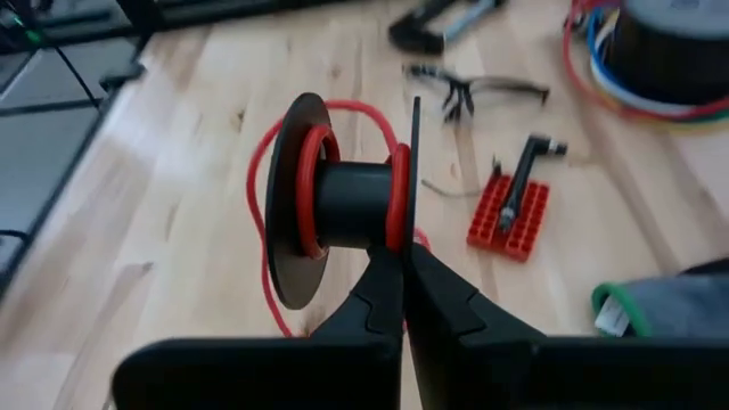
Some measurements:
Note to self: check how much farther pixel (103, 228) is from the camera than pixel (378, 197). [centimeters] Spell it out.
twenty-three centimetres
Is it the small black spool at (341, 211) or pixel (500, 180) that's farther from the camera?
pixel (500, 180)
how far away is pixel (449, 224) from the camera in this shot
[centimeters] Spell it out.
twenty-nine centimetres
